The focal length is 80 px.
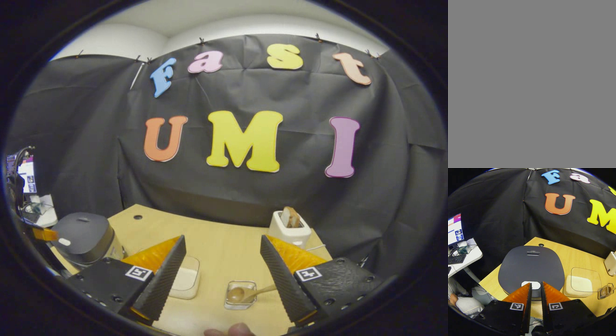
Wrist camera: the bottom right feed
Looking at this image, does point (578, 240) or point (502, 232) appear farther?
point (502, 232)

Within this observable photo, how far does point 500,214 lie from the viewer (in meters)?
0.693

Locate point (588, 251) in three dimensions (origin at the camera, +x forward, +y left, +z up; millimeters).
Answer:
(562, -548, 13)

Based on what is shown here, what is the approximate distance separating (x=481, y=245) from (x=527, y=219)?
67.5 cm

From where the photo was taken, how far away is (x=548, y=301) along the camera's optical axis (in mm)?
75

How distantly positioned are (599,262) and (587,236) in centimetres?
30.0

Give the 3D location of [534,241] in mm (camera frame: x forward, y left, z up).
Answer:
(696, -25, 112)

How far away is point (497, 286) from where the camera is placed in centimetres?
28.9

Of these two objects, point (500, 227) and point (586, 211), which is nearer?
point (586, 211)

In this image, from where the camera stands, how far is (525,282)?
17.0cm

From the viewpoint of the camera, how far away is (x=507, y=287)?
0.512 feet

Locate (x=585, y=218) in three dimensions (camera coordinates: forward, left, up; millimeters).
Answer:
(444, -444, 325)

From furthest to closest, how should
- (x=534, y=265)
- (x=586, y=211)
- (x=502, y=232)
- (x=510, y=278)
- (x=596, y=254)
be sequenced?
(x=502, y=232), (x=596, y=254), (x=586, y=211), (x=534, y=265), (x=510, y=278)

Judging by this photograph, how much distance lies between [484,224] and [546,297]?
90.6 centimetres

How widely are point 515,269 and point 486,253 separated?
0.845 m

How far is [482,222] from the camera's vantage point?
2.074 feet

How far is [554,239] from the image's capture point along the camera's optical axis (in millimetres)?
723

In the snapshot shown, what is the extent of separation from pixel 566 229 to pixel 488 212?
842 mm

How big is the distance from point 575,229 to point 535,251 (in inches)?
19.84

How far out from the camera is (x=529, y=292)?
0.103 metres

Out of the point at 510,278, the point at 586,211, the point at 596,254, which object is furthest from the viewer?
the point at 596,254

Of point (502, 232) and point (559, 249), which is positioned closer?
point (559, 249)

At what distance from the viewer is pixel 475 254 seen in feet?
1.608
